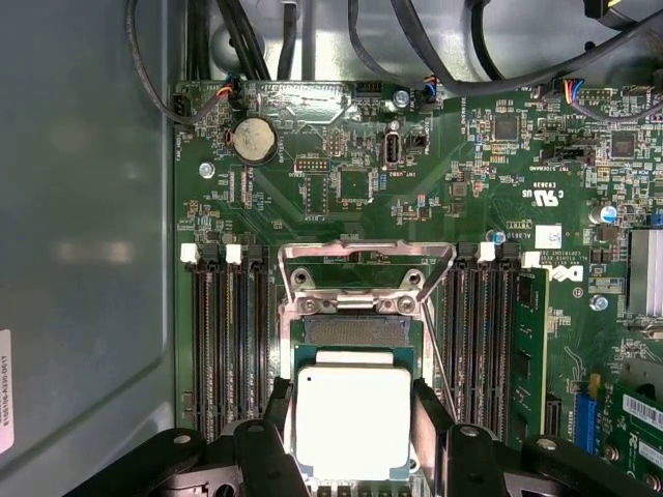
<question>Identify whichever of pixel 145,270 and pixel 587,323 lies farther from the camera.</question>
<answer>Pixel 587,323.</answer>
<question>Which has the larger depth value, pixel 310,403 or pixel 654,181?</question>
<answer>Pixel 654,181.</answer>
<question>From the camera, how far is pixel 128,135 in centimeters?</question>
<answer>Roughly 16.2 cm.</answer>
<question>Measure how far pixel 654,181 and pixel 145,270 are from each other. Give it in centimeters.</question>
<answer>Roughly 24.8 cm.</answer>
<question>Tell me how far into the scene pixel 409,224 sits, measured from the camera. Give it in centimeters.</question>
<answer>Roughly 20.4 cm.</answer>
